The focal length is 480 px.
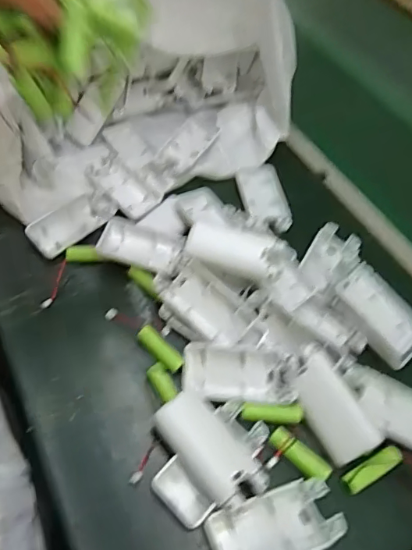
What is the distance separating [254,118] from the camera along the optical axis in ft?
1.961

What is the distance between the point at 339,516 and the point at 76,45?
0.384 meters

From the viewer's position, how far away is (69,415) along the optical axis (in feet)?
1.325

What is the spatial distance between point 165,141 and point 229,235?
0.609ft

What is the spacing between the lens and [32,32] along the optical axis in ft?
0.997

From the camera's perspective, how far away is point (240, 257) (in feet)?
1.518

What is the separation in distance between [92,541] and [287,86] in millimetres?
483

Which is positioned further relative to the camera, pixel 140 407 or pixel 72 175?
pixel 72 175

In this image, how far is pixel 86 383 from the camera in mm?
422

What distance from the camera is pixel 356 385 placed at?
42.9cm

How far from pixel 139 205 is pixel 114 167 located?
64 mm

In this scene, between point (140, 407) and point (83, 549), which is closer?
point (83, 549)

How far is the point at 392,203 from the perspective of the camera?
60.6 cm

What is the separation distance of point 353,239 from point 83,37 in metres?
0.350

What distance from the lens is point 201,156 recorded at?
570mm

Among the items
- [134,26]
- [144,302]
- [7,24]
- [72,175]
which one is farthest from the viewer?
[72,175]

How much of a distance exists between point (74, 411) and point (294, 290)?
0.764ft

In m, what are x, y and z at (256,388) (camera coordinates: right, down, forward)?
(0.041, 0.096, 0.428)

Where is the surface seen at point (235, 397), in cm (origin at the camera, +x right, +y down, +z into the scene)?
(2.2, 10.3, 42.0)

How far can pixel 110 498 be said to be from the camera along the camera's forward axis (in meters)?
0.376

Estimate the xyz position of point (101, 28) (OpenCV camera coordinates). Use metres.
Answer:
(-0.074, -0.174, 0.320)

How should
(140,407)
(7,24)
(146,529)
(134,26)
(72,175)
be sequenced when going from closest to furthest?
(7,24)
(134,26)
(146,529)
(140,407)
(72,175)
